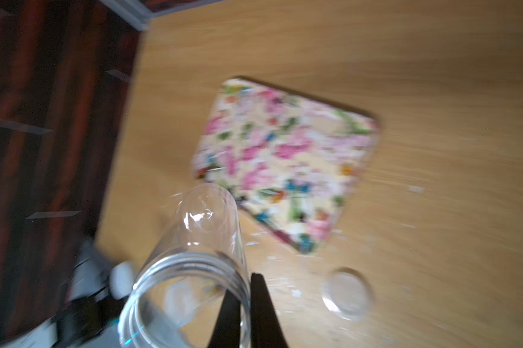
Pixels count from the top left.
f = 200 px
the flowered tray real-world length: 0.305 metres
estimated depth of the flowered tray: 0.351 metres
